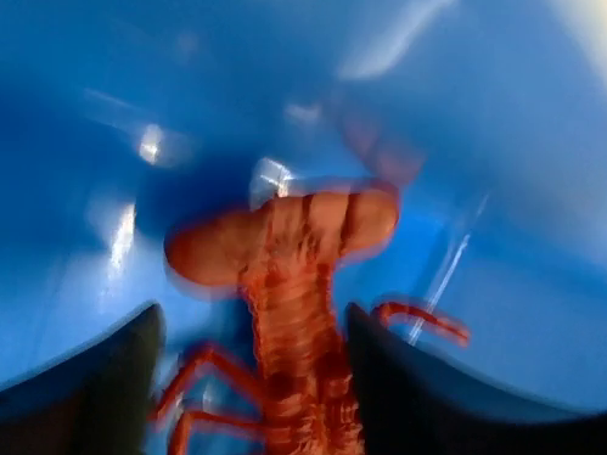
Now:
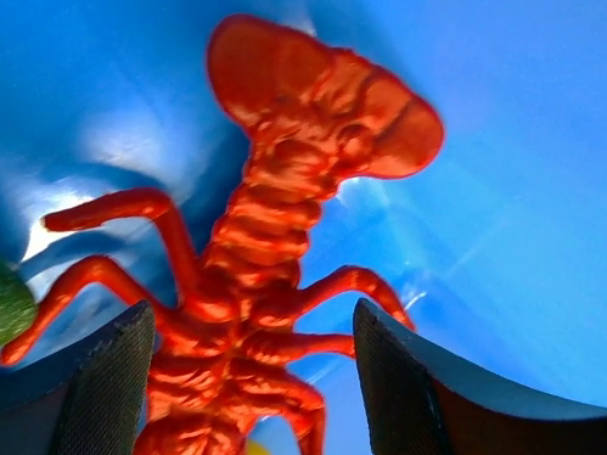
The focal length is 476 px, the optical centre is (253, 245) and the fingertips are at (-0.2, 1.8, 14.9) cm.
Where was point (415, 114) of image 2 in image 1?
[360, 207]
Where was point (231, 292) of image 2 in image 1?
[294, 383]
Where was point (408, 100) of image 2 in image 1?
[347, 199]
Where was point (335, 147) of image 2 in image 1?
[310, 254]
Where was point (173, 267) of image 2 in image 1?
[240, 388]
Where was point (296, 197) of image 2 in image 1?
[301, 302]
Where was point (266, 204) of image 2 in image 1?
[282, 319]
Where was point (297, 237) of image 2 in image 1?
[322, 317]
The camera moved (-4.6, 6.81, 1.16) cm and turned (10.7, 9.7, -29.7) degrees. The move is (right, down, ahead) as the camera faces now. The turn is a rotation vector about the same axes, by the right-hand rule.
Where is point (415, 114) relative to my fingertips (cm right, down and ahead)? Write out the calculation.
Match in image 1: (360, 207)
Lens distortion: small
Corrected for the turn = (360, 207) rotated by (-10.7, -9.7, 29.7) degrees = (264, 329)
Shift in y = 329 − 114 = 215 px
Pixels from centre = 329 − 245 = 84 px
Depth = (focal length × move down − pixels from centre × move ahead) / shift = (476 × 6.81 − 84 × 1.16) / 215 = (3241.56 − 97.44) / 215 = 3144.12 / 215 = 14.6 cm
Right of the camera = (x − centre x) × depth / focal length = (415 − 253) × 14.6 / 476 = 5.0 cm
Down from the camera = (y − centre y) × depth / focal length = (114 − 245) × 14.6 / 476 = -4.0 cm
Offset = (right, down, depth) − fingertips = (5.0, -4.0, 14.6) − (-0.2, 1.8, 14.9) = (5.2, -5.8, -0.3) cm
Between the fingers? no
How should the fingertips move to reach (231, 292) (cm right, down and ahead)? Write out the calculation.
Match in image 1: (294, 383)
Lens distortion: small
Corrected for the turn = (294, 383) rotated by (-10.7, -9.7, 29.7) degrees = (112, 466)
Shift in y = 466 − 292 = 174 px
Pixels from centre = 466 − 245 = 221 px
Depth = (focal length × move down − pixels from centre × move ahead) / shift = (476 × 6.81 − 221 × 1.16) / 174 = (3241.56 − 256.36) / 174 = 2985.2 / 174 = 17.2 cm
Right of the camera = (x − centre x) × depth / focal length = (231 − 253) × 17.2 / 476 = -0.8 cm
Down from the camera = (y − centre y) × depth / focal length = (292 − 245) × 17.2 / 476 = 1.7 cm
Offset = (right, down, depth) − fingertips = (-0.8, 1.7, 17.2) − (-0.2, 1.8, 14.9) = (-0.6, -0.1, 2.3) cm
Between the fingers? maybe
